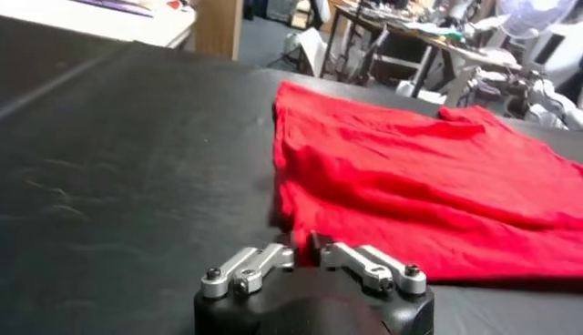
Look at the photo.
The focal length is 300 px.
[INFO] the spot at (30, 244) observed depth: 0.177 m.
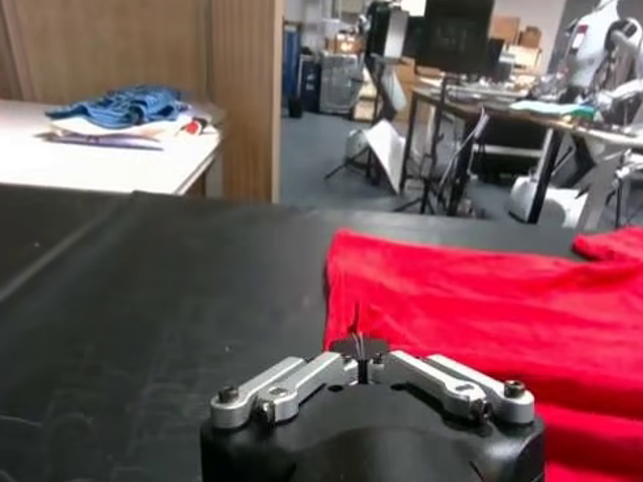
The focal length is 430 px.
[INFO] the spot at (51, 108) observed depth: 1.060 m.
